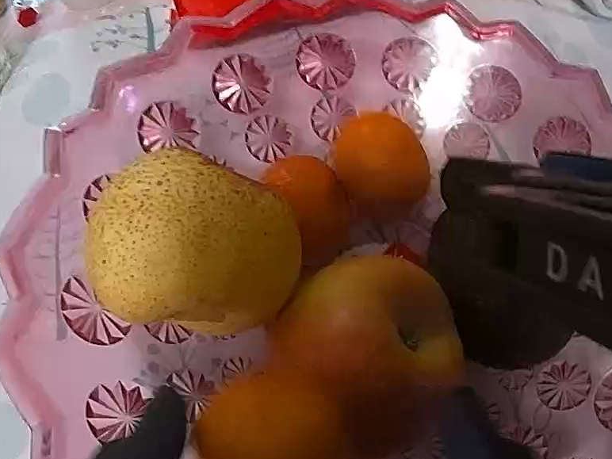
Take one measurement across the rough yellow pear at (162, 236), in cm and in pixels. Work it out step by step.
Real span ≈ 6.8 cm
Edges: (88, 225), (300, 257)
Span in the image = √((300 - 88)² + (257 - 225)²) = 214 px
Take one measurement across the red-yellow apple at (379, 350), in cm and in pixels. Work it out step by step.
Real span ≈ 5.5 cm
Edges: (317, 272), (425, 406)
Span in the image = √((425 - 317)² + (406 - 272)²) = 172 px
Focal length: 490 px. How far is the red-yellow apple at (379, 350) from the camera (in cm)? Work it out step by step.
Distance from the camera = focal length × real span / span in the image = 490 × 5.5 / 172 = 15.7 cm
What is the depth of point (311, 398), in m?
0.128
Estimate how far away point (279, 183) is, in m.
0.193
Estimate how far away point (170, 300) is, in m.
0.137
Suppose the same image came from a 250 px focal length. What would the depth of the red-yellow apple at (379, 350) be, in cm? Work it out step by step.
Distance from the camera = focal length × real span / span in the image = 250 × 5.5 / 172 = 8.0 cm
